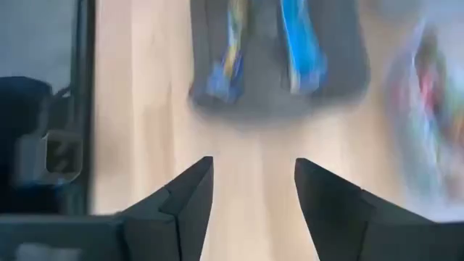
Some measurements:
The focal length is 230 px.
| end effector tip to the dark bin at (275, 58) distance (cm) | 18.3 |
